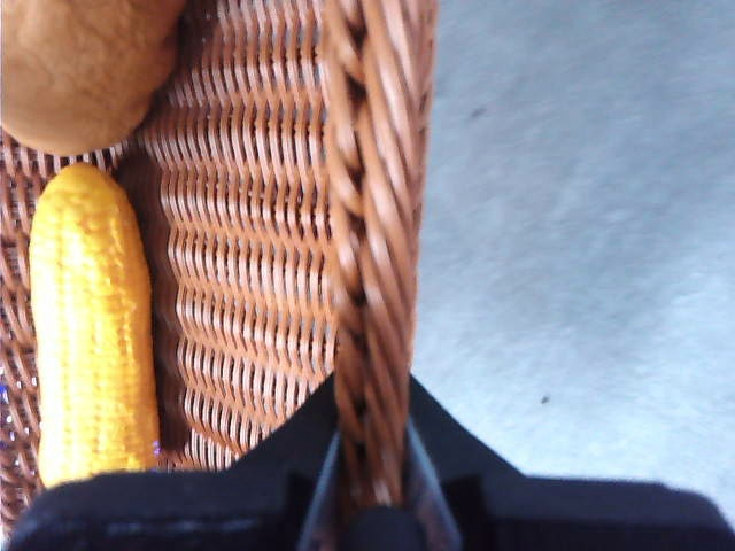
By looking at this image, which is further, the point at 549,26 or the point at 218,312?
the point at 549,26

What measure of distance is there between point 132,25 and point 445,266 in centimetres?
19.5

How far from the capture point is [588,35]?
0.856 feet

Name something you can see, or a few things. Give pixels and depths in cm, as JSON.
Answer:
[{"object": "corn cob", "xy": [93, 323], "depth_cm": 18.4}]

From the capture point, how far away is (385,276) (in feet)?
0.291

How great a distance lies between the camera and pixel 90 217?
18.4 centimetres

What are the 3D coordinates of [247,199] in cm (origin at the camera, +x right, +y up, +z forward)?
(-4.3, 2.5, 17.2)

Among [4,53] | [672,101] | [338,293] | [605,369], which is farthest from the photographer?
[605,369]

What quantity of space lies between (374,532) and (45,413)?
164mm

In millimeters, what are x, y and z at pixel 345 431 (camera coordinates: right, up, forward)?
(-6, -29, 94)

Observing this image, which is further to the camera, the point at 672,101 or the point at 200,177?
the point at 672,101

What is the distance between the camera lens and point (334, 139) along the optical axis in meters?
0.090

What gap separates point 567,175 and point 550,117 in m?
0.031

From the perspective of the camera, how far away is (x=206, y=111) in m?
0.176

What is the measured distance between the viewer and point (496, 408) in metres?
0.308

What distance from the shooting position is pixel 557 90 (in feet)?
0.883

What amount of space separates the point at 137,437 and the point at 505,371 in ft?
0.648

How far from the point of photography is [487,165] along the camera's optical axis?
0.935 ft
